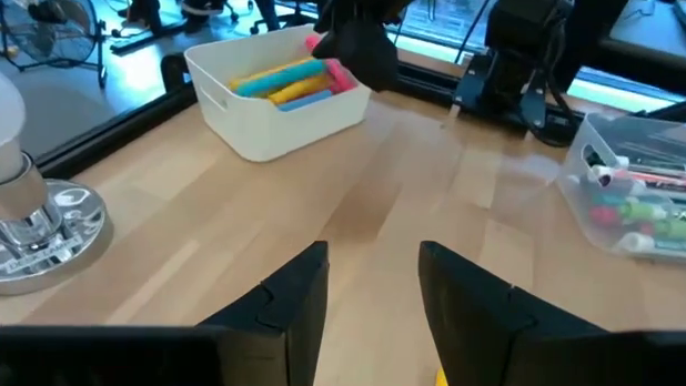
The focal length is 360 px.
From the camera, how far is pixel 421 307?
0.924 feet

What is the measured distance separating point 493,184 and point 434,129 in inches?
4.61

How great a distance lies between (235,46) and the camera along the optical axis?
426mm

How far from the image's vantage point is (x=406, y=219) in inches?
13.87

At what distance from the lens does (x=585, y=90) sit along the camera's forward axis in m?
0.653

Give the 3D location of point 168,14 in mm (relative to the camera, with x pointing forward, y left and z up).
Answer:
(2544, 1243, 1265)

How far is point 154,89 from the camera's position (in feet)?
6.434

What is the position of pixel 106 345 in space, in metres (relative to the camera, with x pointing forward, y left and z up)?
(0.034, 0.023, -0.015)

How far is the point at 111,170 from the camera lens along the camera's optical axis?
0.357 metres

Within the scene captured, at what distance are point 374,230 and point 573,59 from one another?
60.4cm

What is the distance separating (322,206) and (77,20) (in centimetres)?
238.4

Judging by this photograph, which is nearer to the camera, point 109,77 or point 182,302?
point 182,302

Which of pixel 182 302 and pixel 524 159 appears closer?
pixel 182 302

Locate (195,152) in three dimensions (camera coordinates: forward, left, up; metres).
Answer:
(0.393, 0.161, 0.044)

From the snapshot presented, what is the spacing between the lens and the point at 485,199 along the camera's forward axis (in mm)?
386

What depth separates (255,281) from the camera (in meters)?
0.284

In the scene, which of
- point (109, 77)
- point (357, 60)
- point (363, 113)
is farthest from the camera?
point (109, 77)

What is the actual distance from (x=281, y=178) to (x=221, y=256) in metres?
0.112

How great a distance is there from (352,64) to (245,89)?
169 millimetres

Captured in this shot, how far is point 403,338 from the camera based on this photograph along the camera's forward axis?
10.29 inches

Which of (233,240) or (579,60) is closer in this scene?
(233,240)

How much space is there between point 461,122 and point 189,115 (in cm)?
36.0

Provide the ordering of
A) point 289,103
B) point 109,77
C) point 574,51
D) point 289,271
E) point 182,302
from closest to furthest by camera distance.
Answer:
point 289,271 → point 182,302 → point 289,103 → point 574,51 → point 109,77
